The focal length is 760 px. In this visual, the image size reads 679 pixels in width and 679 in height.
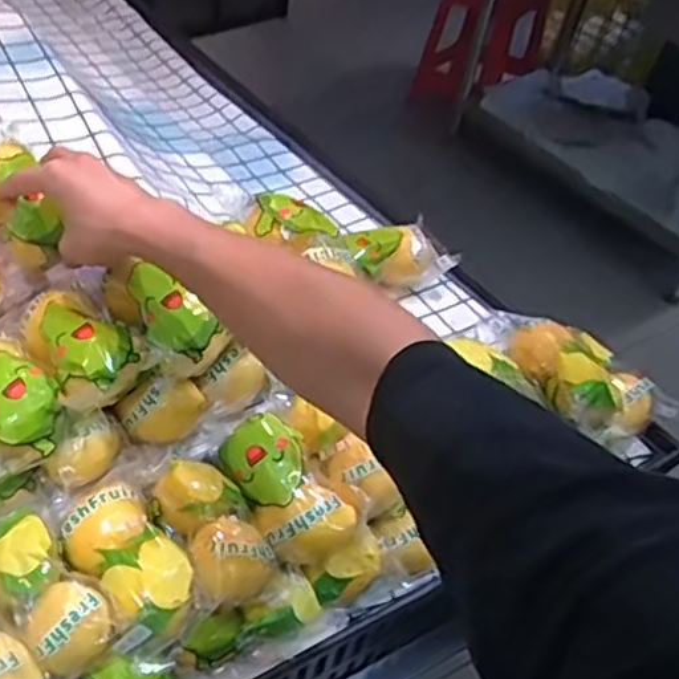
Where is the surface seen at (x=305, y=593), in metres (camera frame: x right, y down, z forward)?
(-0.027, 0.208, 0.602)

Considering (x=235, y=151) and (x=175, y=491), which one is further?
(x=235, y=151)

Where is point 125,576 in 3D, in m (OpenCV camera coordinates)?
(-0.154, 0.170, 0.515)

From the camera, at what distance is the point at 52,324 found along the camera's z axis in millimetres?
583

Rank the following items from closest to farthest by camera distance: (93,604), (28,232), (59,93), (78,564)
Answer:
1. (93,604)
2. (78,564)
3. (28,232)
4. (59,93)

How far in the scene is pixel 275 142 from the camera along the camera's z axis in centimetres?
119.9

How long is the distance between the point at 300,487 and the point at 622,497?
12.87 inches

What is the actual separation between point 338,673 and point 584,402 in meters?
0.32

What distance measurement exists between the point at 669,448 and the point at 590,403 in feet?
0.54

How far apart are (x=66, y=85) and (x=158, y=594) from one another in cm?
60.0

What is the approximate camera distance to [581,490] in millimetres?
312

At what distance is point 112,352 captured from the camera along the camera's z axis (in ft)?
1.84

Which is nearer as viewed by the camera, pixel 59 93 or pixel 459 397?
pixel 459 397

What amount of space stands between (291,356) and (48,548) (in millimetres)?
226

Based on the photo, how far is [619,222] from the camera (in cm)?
273.9

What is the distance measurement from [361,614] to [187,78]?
39.55 inches

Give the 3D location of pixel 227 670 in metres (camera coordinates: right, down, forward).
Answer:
(-0.085, 0.256, 0.552)

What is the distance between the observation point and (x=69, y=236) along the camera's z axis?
56.0 centimetres

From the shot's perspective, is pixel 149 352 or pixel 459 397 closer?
pixel 459 397

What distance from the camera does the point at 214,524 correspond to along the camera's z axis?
55.7 cm

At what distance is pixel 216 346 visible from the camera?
61.9cm

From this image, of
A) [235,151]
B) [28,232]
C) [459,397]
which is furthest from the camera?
[235,151]

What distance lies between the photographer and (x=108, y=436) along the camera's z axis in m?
0.58
